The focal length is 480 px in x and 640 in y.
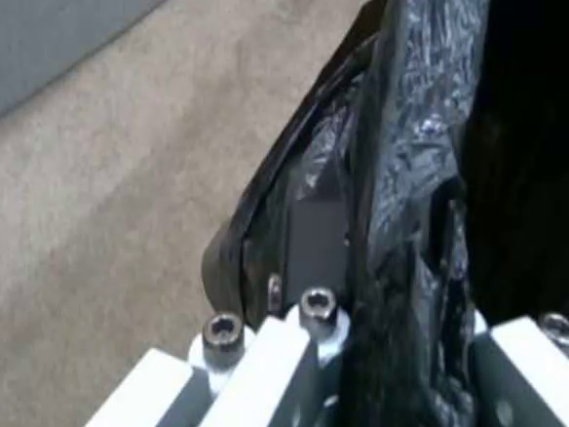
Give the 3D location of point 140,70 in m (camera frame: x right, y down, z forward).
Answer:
(-0.188, -0.142, 0.636)

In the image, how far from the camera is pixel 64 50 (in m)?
0.575

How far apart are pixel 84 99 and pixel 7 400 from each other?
283mm

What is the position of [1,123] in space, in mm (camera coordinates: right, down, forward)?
(-311, -75, 540)

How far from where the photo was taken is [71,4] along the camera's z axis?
0.555m

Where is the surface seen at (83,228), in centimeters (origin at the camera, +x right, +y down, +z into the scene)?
(-20.6, 1.1, 50.4)

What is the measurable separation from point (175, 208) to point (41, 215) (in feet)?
0.439

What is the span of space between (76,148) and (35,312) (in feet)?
0.520

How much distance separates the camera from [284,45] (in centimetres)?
74.0

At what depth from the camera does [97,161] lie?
1.801ft

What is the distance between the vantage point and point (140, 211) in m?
0.529

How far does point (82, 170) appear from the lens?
0.538 meters

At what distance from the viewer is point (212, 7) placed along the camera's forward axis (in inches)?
29.27

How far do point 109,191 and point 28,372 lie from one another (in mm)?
165

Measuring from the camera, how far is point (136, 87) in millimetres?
621

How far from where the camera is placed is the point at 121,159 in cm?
55.7

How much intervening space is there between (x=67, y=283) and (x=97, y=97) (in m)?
0.201

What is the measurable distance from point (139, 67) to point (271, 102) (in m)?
0.178
